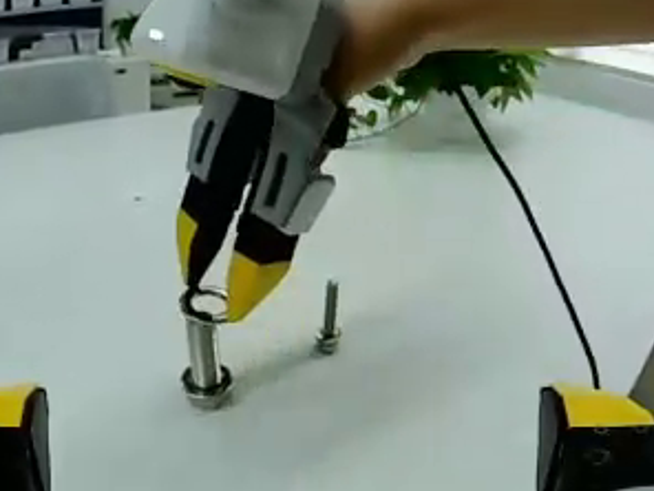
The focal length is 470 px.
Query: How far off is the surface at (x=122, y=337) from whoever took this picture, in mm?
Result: It's 347 mm away.
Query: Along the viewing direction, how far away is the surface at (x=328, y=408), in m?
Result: The depth is 0.304 m.
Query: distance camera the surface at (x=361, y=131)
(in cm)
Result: 101.0 cm.
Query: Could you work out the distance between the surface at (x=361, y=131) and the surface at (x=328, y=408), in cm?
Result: Roughly 79.7 cm in a straight line.
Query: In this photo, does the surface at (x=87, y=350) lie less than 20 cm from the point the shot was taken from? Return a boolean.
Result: false
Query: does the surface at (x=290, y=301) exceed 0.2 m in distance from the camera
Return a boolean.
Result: true
